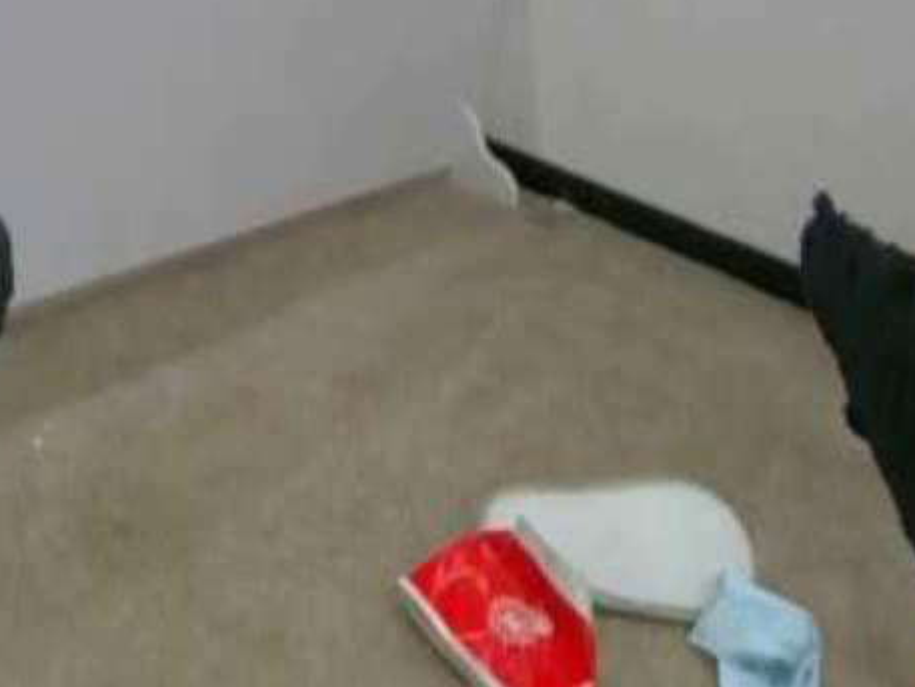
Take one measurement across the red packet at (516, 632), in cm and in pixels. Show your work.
True span ≈ 10.6 cm
Endpoints: (469, 678), (576, 576)
Span in the image = √((576 - 469)² + (678 - 576)²) = 148 px
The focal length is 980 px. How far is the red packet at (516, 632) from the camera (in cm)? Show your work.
Distance = focal length · true span / span in the image = 980 · 10.6 / 148 = 70.2 cm
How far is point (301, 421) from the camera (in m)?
1.009
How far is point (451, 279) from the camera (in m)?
1.387
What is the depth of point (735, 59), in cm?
155.8
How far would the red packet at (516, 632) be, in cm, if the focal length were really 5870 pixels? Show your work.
Distance = focal length · true span / span in the image = 5870 · 10.6 / 148 = 420.4 cm
